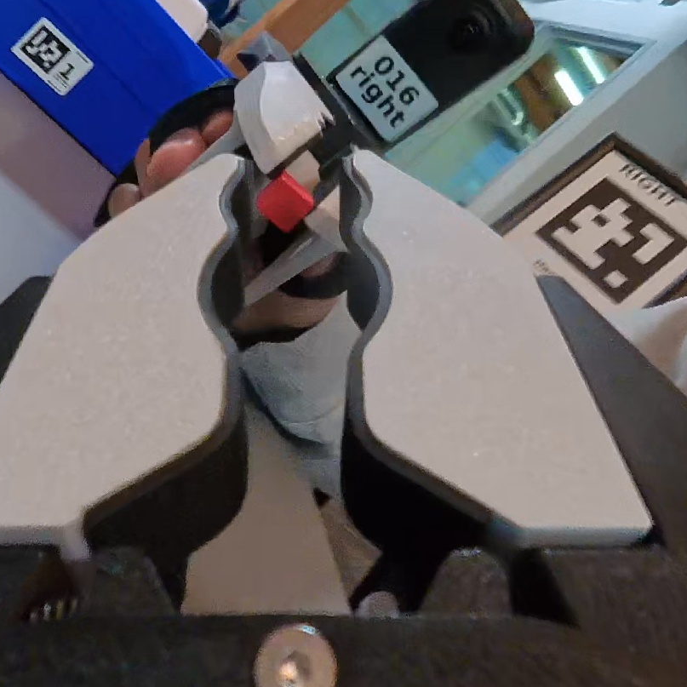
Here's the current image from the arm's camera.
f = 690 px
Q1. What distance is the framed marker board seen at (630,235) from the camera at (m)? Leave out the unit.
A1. 0.989

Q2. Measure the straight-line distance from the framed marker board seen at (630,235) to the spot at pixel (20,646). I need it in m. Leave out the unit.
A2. 1.044

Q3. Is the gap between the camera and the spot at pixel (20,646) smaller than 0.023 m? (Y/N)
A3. N

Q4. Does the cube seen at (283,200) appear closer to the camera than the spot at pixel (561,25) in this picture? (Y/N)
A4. Y

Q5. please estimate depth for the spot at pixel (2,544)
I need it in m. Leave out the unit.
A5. 0.066

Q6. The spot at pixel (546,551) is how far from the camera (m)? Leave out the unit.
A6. 0.068

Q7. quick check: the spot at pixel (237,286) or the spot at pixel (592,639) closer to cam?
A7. spot at pixel (592,639)

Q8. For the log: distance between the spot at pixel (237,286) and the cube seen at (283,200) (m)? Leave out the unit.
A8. 0.060

